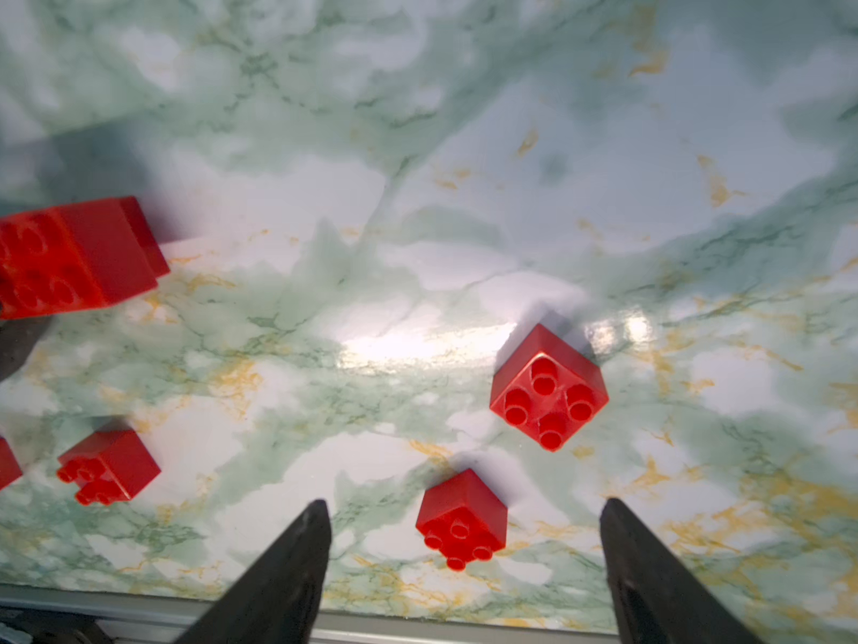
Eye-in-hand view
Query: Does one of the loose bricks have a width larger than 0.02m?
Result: yes
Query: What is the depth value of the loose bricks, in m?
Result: It's roughly 0.161m from the lens.
